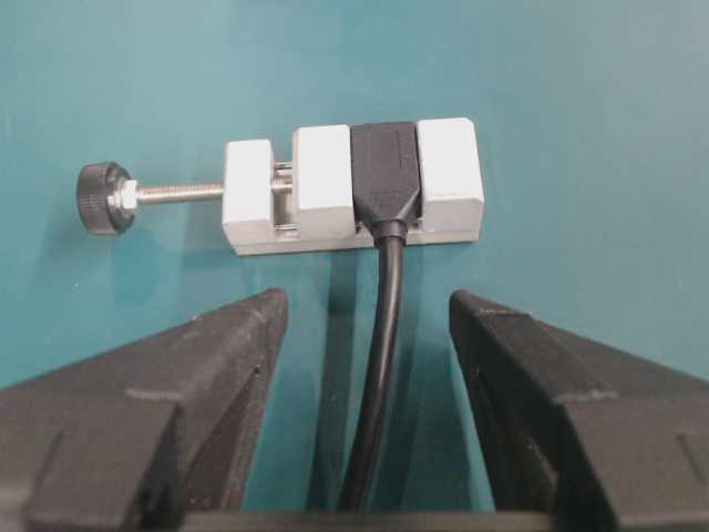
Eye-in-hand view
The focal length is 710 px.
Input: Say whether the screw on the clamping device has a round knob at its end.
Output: Yes, it does.
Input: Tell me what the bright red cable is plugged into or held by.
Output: The cable is black, not red, and its connector is held in a small metal vise.
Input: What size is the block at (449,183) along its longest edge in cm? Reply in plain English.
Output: Around 3.1 cm, longest side.
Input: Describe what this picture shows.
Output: A small silver vise with a black knob holds a black cable connector on a teal surface, with two dark gripper fingers in the foreground.
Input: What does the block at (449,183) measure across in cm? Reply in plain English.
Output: 1.4 cm or so.
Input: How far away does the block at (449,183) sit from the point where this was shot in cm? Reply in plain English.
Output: That's 16.8 cm.
